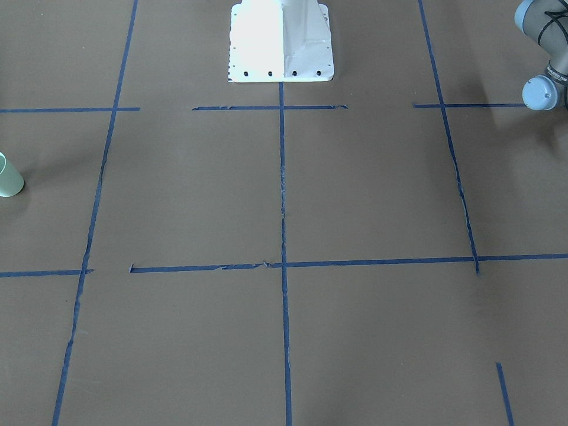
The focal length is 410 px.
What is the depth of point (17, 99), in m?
0.969
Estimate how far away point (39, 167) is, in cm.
89.9
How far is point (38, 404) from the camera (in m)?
0.713
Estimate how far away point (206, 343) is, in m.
0.765
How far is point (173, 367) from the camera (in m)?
0.749
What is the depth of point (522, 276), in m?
0.846
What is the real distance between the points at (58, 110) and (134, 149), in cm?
22.3
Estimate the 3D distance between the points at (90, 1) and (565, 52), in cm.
118.3
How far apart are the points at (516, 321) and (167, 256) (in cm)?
70.8
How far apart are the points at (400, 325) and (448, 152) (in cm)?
42.3
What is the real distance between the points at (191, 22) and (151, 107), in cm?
29.1
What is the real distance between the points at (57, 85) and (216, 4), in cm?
46.4
